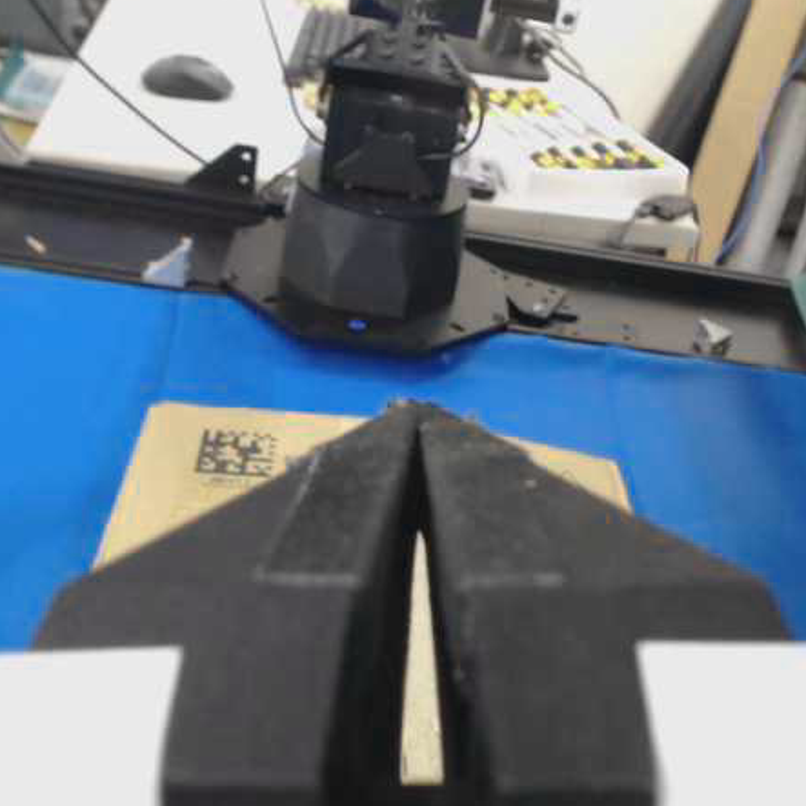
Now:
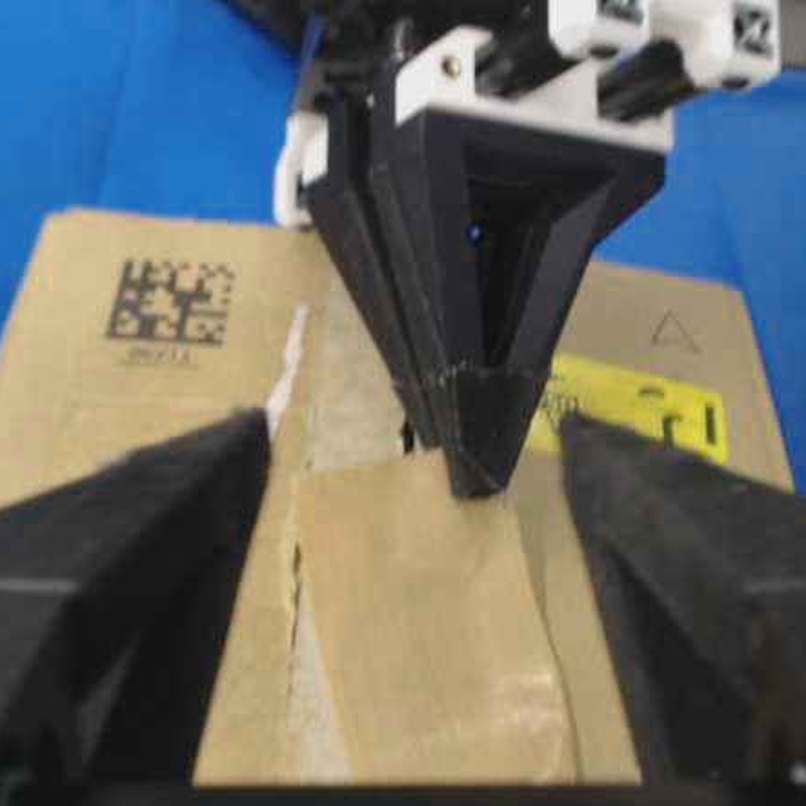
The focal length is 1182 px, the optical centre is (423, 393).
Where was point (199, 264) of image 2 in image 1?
[253, 433]
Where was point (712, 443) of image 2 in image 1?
hidden
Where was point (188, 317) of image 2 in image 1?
[247, 461]
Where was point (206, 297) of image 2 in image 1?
[258, 451]
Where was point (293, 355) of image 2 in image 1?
hidden
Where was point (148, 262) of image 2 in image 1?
[219, 431]
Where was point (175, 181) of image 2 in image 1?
hidden
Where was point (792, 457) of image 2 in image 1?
hidden
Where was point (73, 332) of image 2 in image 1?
[173, 468]
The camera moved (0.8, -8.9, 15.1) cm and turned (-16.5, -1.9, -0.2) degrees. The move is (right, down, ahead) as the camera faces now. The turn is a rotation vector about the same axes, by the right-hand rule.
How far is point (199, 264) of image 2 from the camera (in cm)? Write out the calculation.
Same point in image 1: (253, 433)
Lens distortion: small
With the camera's turn undone = (253, 433) rotated by (16.5, 1.9, 0.2) degrees = (289, 86)
Parallax in y = 86 - 264 = -178 px
Pixels from centre = 86 - 393 = -307 px
Depth = (focal length × move down - pixels from centre × move ahead) / parallax = (1182 × (-8.9) - (-307) × 15.1) / (-178) = (-10519.8 - (-4635.7)) / (-178) = -5884.1 / (-178) = 33.1 cm
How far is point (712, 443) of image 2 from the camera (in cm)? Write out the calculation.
Same point in image 1: hidden, so can't triangulate
Estimated depth ≈ 31.0 cm
